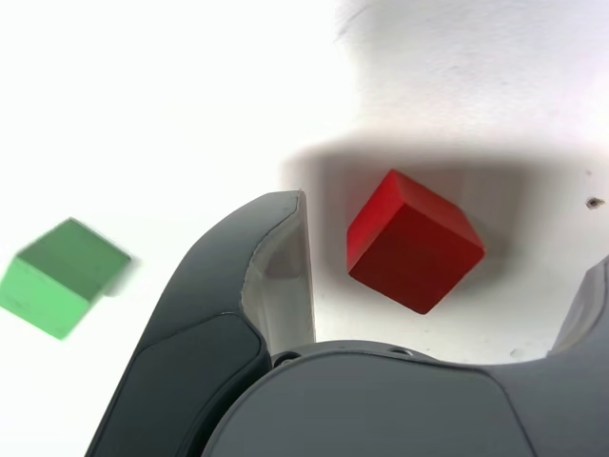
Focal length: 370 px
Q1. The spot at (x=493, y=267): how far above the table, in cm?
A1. 0.0 centimetres.

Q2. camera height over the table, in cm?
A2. 16.8 centimetres.

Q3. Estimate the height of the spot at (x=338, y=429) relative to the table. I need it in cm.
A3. 13.5 centimetres.

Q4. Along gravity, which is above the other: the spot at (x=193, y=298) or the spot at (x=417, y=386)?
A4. The spot at (x=417, y=386).

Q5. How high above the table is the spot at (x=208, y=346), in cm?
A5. 12.0 centimetres.

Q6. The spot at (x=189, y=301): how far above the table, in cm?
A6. 10.9 centimetres.

